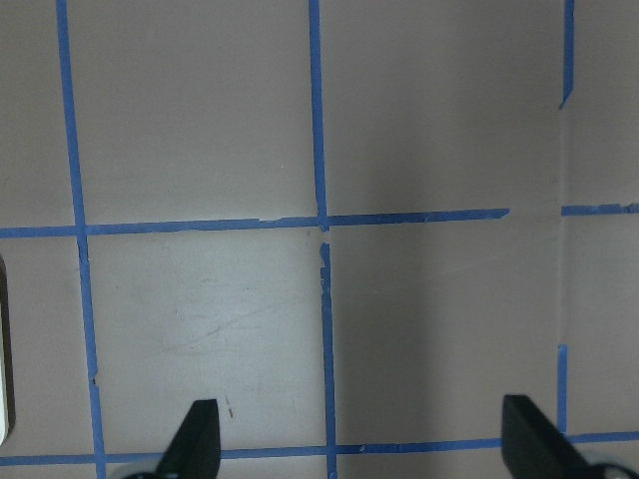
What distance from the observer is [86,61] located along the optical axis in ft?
1.448

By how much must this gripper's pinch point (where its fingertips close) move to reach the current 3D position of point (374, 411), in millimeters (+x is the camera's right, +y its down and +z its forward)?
(42, 119, 319)

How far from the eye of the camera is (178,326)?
1.536ft

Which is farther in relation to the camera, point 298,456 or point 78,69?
point 298,456

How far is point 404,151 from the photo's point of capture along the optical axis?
1.485 feet

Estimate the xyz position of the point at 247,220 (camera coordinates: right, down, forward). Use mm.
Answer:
(-74, -21, 458)

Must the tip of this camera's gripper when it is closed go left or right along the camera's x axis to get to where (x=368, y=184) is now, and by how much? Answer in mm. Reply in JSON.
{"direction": "right", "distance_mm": 33}

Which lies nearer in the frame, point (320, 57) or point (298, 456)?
point (320, 57)

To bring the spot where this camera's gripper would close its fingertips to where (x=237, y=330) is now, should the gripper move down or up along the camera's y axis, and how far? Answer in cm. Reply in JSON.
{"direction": "down", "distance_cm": 3.3}

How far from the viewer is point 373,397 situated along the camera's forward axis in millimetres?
477

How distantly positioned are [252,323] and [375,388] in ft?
0.471

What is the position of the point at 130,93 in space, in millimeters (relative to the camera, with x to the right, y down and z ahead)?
(-185, -142, 445)

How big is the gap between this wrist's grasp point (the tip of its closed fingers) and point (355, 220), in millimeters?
310

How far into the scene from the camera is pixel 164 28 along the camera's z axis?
439 mm

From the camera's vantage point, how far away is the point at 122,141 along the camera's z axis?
1.474 feet

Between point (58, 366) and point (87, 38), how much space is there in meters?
0.326

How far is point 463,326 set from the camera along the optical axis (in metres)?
0.470

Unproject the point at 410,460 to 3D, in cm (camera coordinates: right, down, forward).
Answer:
(9.3, 23.0, 48.4)

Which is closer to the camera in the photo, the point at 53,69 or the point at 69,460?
the point at 53,69

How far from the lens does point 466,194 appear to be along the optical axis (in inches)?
18.00

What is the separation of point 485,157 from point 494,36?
114mm

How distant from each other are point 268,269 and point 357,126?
167 millimetres

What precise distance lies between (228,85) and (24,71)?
19.6 cm

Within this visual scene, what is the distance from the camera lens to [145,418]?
18.81 inches

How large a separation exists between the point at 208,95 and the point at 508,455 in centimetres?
40.4
